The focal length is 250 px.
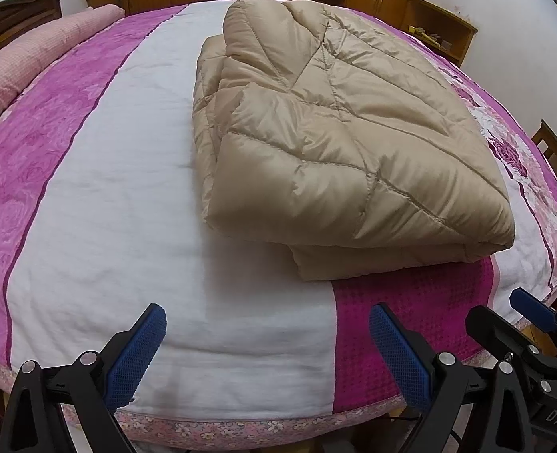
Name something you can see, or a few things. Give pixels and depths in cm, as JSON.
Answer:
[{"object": "bed", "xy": [148, 216], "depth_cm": 18.3}]

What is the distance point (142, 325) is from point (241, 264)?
0.288 ft

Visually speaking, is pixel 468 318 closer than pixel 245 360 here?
Yes

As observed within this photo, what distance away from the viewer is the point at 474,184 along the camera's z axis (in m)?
0.117

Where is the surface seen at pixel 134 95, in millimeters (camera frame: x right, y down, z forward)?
(-219, -206, 295)

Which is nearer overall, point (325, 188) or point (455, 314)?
point (325, 188)

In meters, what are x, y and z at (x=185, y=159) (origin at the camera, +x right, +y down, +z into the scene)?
(-0.090, -0.067, 0.223)

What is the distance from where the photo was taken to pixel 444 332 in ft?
0.534

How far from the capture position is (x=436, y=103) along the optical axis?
0.467 ft

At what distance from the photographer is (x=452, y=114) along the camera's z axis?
0.143m

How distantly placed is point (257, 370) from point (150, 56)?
1.904ft

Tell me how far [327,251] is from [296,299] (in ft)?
0.120

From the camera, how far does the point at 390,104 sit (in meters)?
0.133

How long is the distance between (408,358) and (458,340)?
0.162 meters

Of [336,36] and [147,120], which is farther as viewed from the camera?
[147,120]

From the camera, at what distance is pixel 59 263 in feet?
0.485

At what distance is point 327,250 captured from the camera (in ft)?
0.483

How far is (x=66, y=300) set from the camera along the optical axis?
0.440ft
